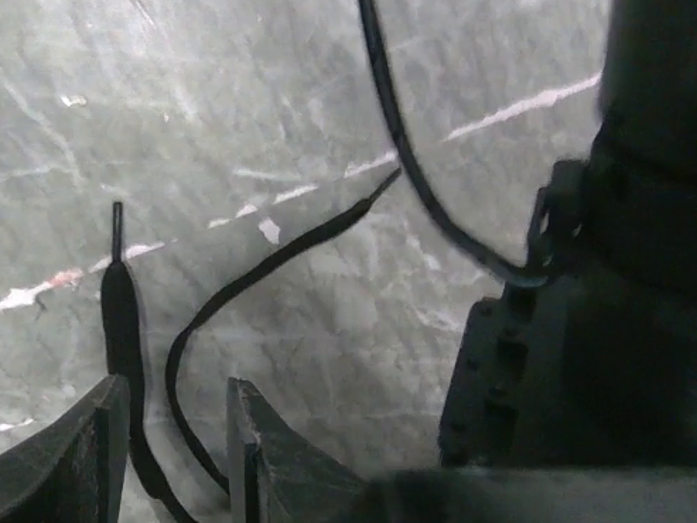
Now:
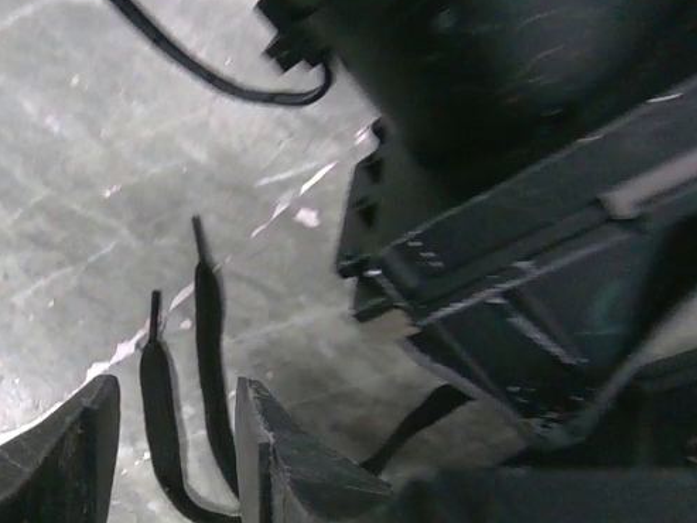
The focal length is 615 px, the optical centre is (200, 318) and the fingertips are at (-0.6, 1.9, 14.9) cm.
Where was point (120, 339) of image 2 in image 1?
[18, 284]
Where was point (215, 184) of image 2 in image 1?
[193, 151]
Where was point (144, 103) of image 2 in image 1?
[150, 19]
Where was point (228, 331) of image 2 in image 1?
[146, 320]
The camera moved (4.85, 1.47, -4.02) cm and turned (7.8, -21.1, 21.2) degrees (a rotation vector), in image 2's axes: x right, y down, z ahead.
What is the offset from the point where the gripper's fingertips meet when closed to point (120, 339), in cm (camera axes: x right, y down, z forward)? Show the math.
Same point in image 1: (18, 284)
Lens distortion: small
With the camera's turn undone = (18, 284) rotated by (-7.8, 21.1, -21.2) degrees = (260, 392)
Shift in x = 260 − 120 = 140 px
Pixels from centre = 260 − 200 = 60 px
Depth = (focal length × move right − pixels from centre × move ahead) ÷ shift = (615 × 4.85 − 60 × (-4.02)) ÷ 140 = (2982.75 − (-241.2)) ÷ 140 = 3223.95 ÷ 140 = 23.0 cm
Right of the camera = (x − centre x) × depth ÷ focal length = (120 − 200) × 23.0 ÷ 615 = -3.0 cm
Down from the camera = (y − centre y) × depth ÷ focal length = (339 − 318) × 23.0 ÷ 615 = 0.8 cm
Offset = (right, down, depth) − fingertips = (-3.0, 0.8, 23.0) − (-0.6, 1.9, 14.9) = (-2.4, -1.1, 8.1) cm
Would the fingertips close on that exact spot? no
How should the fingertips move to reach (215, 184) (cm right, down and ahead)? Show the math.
Same point in image 1: (193, 151)
Lens distortion: small
With the camera's turn undone = (193, 151) rotated by (-7.8, 21.1, -21.2) degrees = (373, 203)
Shift in x = 373 − 215 = 158 px
Pixels from centre = 373 − 200 = 173 px
Depth = (focal length × move right − pixels from centre × move ahead) ÷ shift = (615 × 4.85 − 173 × (-4.02)) ÷ 158 = (2982.75 − (-695.46)) ÷ 158 = 3678.21 ÷ 158 = 23.3 cm
Right of the camera = (x − centre x) × depth ÷ focal length = (215 − 200) × 23.3 ÷ 615 = 0.6 cm
Down from the camera = (y − centre y) × depth ÷ focal length = (184 − 318) × 23.3 ÷ 615 = -5.1 cm
Offset = (right, down, depth) − fingertips = (0.6, -5.1, 23.3) − (-0.6, 1.9, 14.9) = (1.2, -7.0, 8.4) cm
Would the fingertips close on that exact spot? no
